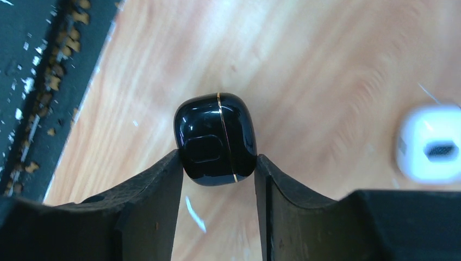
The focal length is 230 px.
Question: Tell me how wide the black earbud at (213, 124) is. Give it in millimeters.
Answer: 42

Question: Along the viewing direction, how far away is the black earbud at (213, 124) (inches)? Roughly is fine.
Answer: 5

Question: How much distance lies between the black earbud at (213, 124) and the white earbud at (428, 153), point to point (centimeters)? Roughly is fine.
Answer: 14

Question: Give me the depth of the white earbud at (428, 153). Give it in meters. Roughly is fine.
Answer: 0.15

